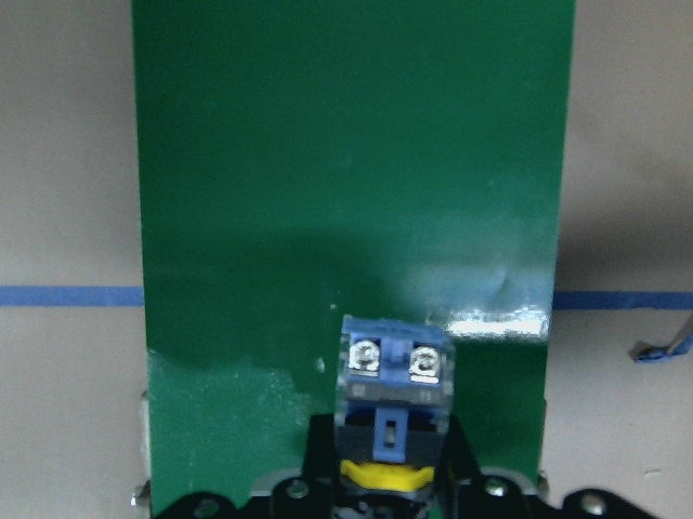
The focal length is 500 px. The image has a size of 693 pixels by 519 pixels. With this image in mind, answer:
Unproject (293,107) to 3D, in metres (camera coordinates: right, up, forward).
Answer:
(-0.019, 0.051, 0.169)

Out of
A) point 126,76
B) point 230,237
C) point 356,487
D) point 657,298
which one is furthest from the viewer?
point 657,298

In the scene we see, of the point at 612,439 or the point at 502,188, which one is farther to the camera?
the point at 612,439

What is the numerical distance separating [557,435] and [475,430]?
0.380 feet

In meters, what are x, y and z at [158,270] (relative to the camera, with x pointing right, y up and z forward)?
(-0.066, -0.004, 0.171)

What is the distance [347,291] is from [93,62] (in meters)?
0.16

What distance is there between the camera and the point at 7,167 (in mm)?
232

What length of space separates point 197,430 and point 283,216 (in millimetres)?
85

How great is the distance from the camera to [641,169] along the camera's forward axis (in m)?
0.26

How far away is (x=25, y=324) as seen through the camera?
0.24 metres

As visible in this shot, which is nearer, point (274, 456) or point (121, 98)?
point (274, 456)

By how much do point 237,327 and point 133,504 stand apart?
0.14 m

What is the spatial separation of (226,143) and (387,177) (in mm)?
56

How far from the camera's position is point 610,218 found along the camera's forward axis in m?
0.26

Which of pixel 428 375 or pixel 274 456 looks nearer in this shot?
pixel 428 375

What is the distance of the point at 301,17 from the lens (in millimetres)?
166

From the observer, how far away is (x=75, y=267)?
24.2 cm

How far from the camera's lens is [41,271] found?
0.24 meters

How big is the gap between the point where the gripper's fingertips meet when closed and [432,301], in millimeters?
52

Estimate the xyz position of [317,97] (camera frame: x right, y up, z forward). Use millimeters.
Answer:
(-11, 55, 169)

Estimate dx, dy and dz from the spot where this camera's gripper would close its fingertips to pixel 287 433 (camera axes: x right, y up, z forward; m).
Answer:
(-0.036, -0.007, 0.027)

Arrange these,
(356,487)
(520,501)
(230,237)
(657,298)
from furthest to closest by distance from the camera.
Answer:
(657,298), (230,237), (356,487), (520,501)

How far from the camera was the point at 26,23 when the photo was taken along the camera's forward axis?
22.3 centimetres

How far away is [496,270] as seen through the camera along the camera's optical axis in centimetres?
18.4

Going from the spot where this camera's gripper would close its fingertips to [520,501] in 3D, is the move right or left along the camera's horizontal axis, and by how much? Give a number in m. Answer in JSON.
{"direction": "right", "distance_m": 0.025}

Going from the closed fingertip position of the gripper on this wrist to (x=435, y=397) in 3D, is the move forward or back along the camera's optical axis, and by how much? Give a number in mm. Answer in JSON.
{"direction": "back", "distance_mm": 24}

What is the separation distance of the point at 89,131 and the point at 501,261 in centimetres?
19.4
